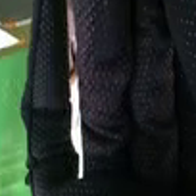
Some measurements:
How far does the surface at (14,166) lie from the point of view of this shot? About 41.5 in
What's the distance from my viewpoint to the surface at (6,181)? About 41.6 in
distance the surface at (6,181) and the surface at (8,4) About 38.5 in
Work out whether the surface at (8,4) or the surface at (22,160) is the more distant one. The surface at (22,160)
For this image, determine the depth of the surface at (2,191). About 41.7 in
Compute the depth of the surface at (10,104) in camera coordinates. About 40.9 in
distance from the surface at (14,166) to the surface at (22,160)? About 1.4 in
